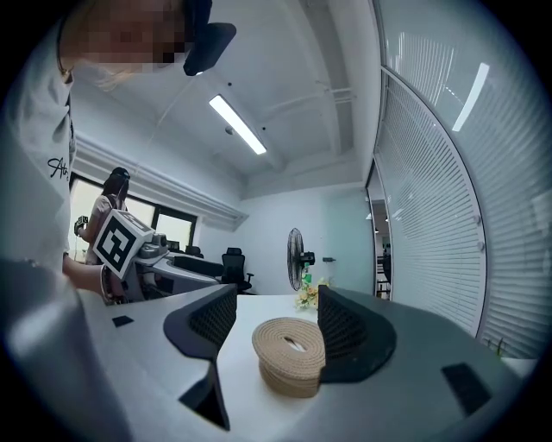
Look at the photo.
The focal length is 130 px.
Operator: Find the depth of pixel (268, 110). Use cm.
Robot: The camera is 187.7 cm from pixel (268, 110).
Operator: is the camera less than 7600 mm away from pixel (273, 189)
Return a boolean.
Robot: True
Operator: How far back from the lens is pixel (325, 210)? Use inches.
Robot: 95.7 in.
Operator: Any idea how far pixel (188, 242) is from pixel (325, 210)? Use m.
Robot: Roughly 3.015 m.
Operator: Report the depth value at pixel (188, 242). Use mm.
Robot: The camera is 2574 mm from pixel (188, 242).
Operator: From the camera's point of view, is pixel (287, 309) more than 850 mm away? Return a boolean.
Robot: False
